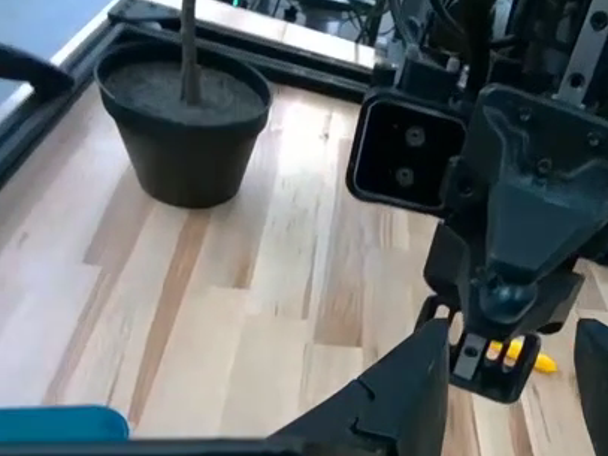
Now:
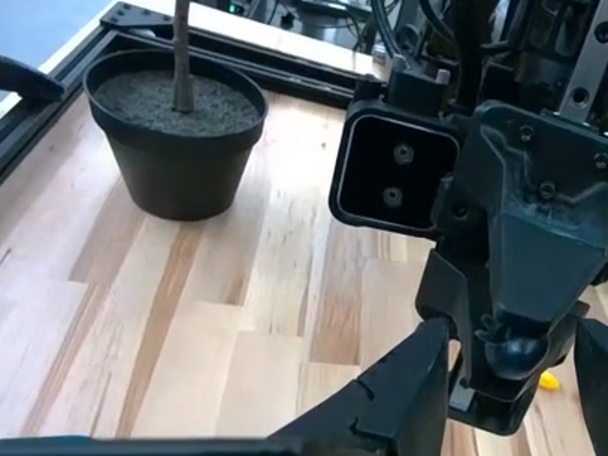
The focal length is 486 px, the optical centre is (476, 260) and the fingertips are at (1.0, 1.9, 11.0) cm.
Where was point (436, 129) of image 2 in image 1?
[446, 113]
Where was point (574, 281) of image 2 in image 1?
[562, 240]
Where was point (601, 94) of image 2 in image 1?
[600, 82]
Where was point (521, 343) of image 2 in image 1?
[511, 288]
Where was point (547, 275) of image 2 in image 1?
[538, 234]
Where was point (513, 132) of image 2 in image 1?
[513, 112]
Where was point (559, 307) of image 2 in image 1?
[547, 259]
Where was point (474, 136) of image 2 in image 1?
[477, 116]
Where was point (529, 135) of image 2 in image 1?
[528, 115]
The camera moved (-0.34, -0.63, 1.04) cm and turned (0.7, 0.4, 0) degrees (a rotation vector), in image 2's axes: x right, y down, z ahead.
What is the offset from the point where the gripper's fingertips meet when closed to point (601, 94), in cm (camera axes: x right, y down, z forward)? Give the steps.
In image 1: (600, 82)
Lens distortion: small
Without the rotation = (600, 82) rotated by (-0.7, -0.4, 0) degrees = (596, 89)
Parallax in x = 596 − 601 = -5 px, too small to triangulate
Estimated depth ≈ 16.1 cm
Right of the camera = (x − centre x) × depth / focal length = (601 − 476) × 16.1 / 486 = 4.1 cm
Down from the camera = (y − centre y) × depth / focal length = (94 − 260) × 16.1 / 486 = -5.5 cm
Offset = (right, down, depth) − fingertips = (4.1, -5.5, 16.1) − (1.0, 1.9, 11.0) = (3.1, -7.4, 5.1) cm
Would closing now pinch that exact spot? no
